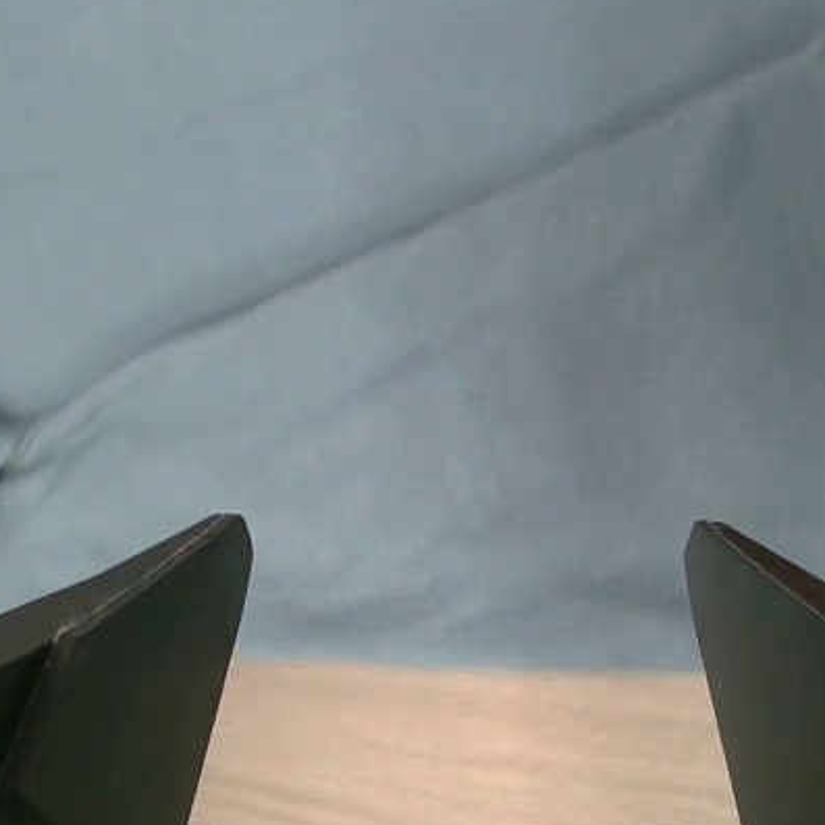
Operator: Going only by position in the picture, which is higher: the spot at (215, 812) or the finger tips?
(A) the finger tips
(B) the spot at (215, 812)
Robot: A
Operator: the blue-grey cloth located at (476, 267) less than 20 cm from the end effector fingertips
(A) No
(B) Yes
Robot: B
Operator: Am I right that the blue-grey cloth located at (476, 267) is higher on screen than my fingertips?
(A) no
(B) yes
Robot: B
